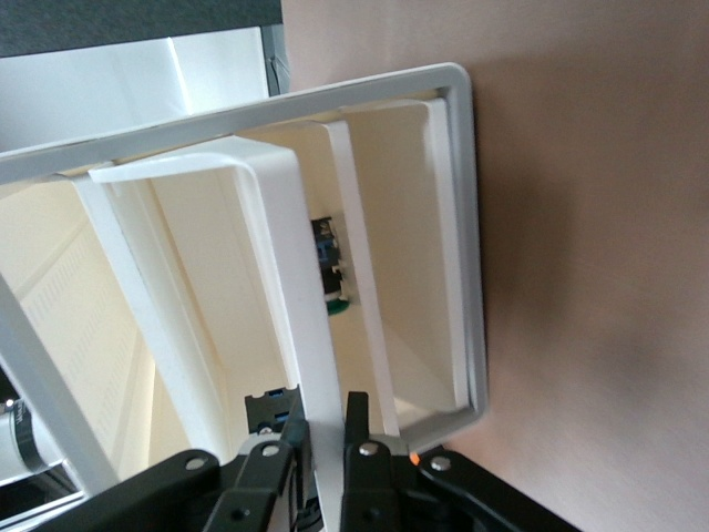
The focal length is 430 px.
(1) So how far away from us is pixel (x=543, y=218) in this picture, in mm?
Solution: Around 242 mm.
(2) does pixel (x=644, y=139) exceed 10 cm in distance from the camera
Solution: Yes
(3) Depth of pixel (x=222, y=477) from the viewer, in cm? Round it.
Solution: Depth: 11 cm.
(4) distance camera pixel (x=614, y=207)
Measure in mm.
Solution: 197 mm from the camera.
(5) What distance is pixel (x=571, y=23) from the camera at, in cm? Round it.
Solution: That's 19 cm.
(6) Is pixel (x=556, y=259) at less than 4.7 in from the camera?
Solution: No
